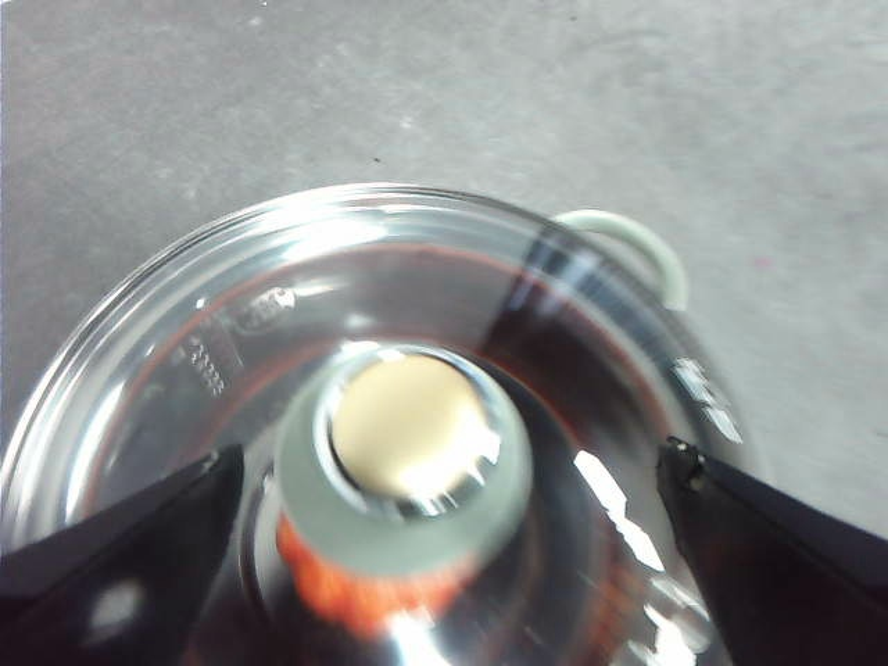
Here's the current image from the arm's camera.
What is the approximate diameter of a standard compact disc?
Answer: A standard compact disc is about 12 centimetres in diameter.
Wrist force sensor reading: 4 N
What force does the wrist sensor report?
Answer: The wrist sensor reports a force of 4 N.
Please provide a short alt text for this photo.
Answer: A robot gripper is positioned over a transparent pot lid with a pale green and gold knob.
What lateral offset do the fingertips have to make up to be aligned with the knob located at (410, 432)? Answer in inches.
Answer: 0.4 in to the left.
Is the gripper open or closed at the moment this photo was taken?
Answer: The gripper is open.
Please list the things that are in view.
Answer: Glass lid, knob, pale green handle, gripper fingers, grey surface
